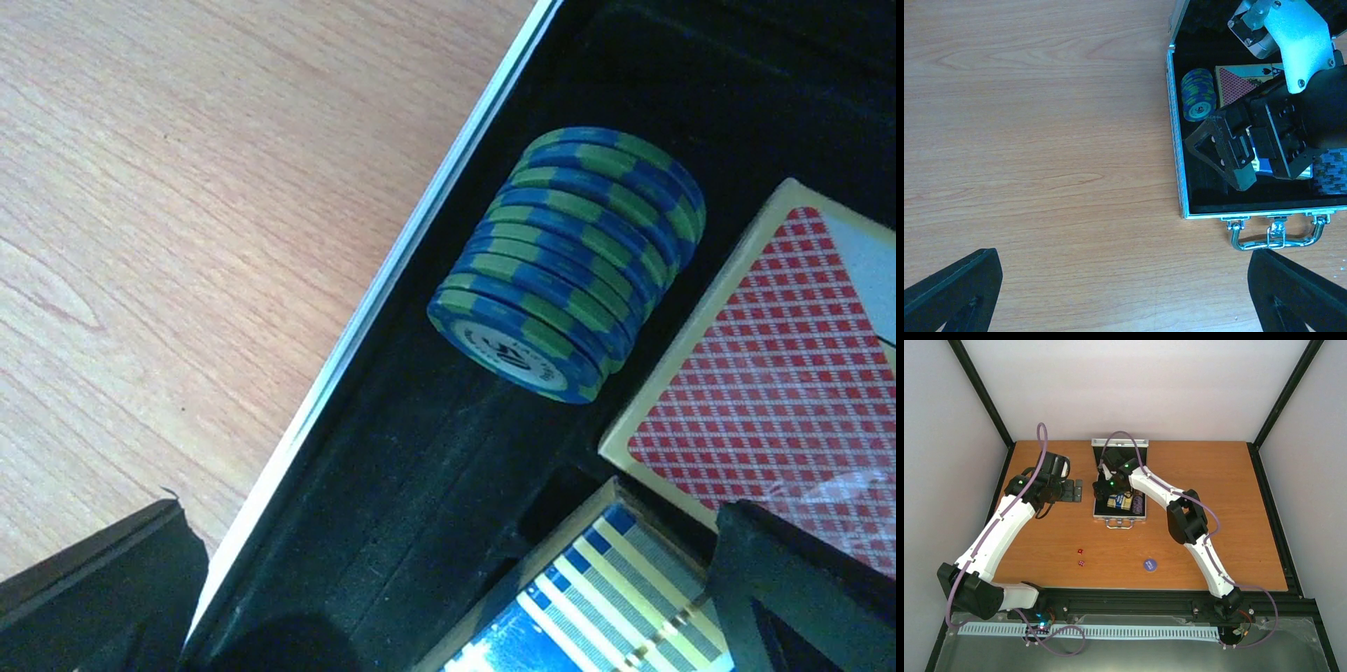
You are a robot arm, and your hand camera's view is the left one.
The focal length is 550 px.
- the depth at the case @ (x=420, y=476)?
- Roughly 13.5 centimetres.
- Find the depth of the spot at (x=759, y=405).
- Roughly 10.3 centimetres.
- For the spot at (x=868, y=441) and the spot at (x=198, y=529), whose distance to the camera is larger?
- The spot at (x=198, y=529).
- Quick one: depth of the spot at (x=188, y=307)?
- Roughly 16.7 centimetres.
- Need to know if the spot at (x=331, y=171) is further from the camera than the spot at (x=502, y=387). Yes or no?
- Yes.
